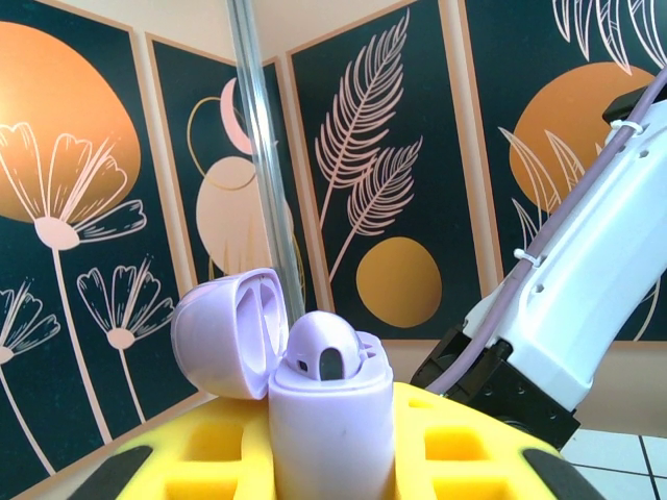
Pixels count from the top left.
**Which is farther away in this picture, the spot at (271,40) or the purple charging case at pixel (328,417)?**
The spot at (271,40).

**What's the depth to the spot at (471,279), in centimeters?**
73.7 cm.

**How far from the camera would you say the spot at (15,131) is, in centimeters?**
51.2 cm.

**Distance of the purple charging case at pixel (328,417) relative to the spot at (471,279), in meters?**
0.724 m.

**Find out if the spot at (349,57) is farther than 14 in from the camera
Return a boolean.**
True

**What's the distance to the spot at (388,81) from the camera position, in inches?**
29.7 in.

